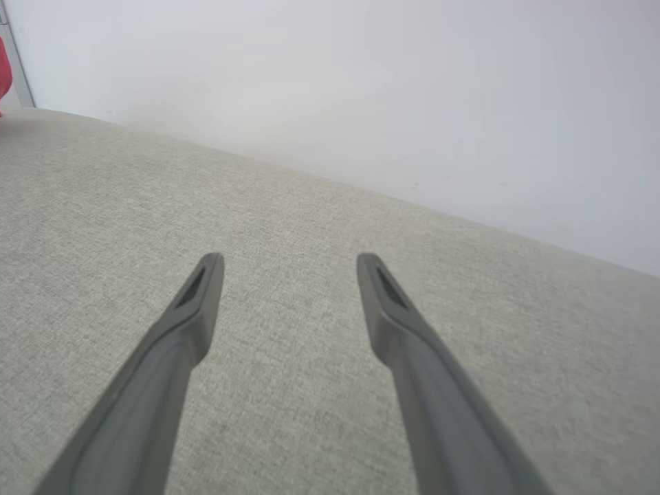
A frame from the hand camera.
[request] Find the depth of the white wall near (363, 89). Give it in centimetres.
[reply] roughly 47.1 centimetres
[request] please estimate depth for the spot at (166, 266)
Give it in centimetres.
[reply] roughly 18.9 centimetres
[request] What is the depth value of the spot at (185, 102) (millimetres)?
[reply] roughly 574 millimetres
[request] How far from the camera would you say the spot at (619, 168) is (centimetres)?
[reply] roughly 42.9 centimetres
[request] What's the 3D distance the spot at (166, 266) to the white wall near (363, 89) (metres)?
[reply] roughly 0.392 metres
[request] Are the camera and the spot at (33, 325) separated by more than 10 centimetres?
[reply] yes
